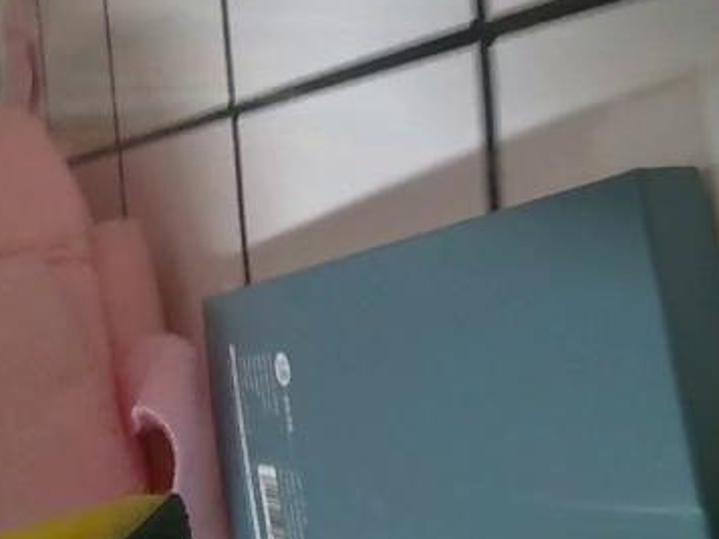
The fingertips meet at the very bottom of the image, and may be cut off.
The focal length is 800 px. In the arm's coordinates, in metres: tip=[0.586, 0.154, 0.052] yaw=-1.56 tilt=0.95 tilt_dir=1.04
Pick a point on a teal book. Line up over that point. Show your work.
Teal book: pixel (494, 433)
Where the gripper would land: (570, 497)
Error right in the image ≈ -0.015 m
Error up in the image ≈ 0.005 m
Image right, in the arm's axes = (cos(yaw), sin(yaw)) = (cos(-1.56), sin(-1.56)) = (0.011, -1.000)
Image up, in the arm's axes = (-sin(yaw), cos(yaw)) = (1.000, 0.011)
Move = error right × image right + error up × image up = -0.015 × (0.011, -1.000) + 0.005 × (1.000, 0.011) = (0.005, 0.015) m
Goal = tip + move = (0.586, 0.154) + (0.005, 0.015) = (0.591, 0.169) m
Length of the move = √(0.005² + 0.015²) = 0.016 m
Lined up already (within 0.02 m)? 0.016 < 0.02, so yes
